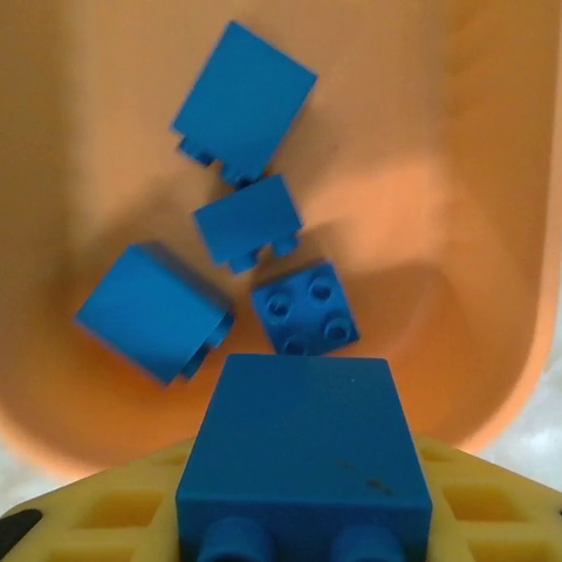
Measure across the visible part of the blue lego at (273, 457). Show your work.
Physical size: about 3.2 cm
Edges: (189, 457), (418, 457)
Size in the image = 418 - 189 = 229 px
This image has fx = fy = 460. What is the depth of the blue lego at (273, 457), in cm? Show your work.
Depth = focal length * physical size / size in the image = 460 * 3.2 / 229 = 6.4 cm
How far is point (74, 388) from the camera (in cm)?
14.5
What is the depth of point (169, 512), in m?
0.064
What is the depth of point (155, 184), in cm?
17.4
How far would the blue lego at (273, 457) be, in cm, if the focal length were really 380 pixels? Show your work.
Depth = focal length * physical size / size in the image = 380 * 3.2 / 229 = 5.3 cm
